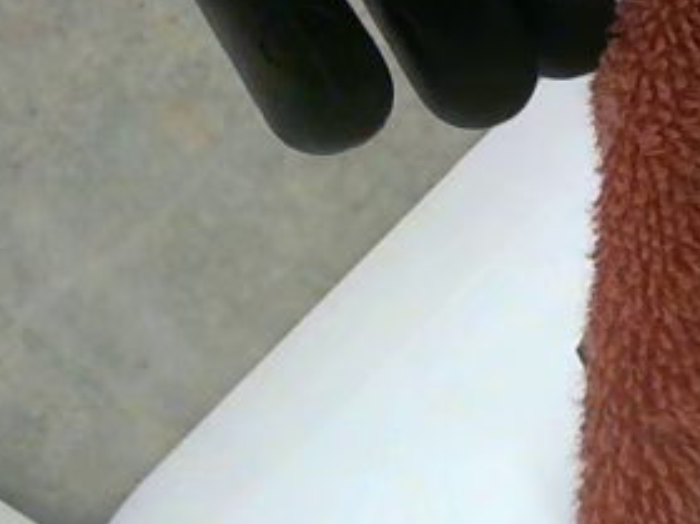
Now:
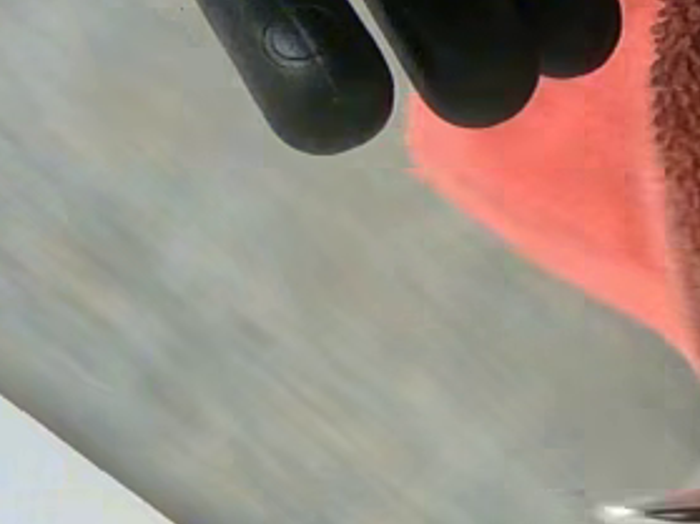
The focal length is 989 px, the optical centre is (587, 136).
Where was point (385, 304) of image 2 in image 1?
[4, 127]
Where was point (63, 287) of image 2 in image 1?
out of view
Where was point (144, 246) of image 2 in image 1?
out of view
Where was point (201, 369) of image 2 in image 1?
out of view
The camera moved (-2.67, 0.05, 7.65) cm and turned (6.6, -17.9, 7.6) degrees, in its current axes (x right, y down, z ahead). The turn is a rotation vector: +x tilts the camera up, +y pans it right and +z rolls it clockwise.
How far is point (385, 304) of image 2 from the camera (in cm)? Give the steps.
Same point in image 1: (4, 127)
Lens distortion: small
With the camera's turn undone = (4, 127) rotated by (-6.6, 17.9, -7.6) degrees = (372, 286)
Shift in y = 286 - 304 = -18 px
Pixels from centre = 286 - 136 = 150 px
Depth = (focal length * move down - pixels from centre * move ahead) / shift = (989 * 0.05 - 150 * 7.65) / (-18) = (49.45 - 1147.5) / (-18) = -1098.05 / (-18) = 61.0 cm
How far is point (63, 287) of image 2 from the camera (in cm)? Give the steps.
Same point in image 1: out of view, so can't triangulate
Depth ≈ 59.1 cm
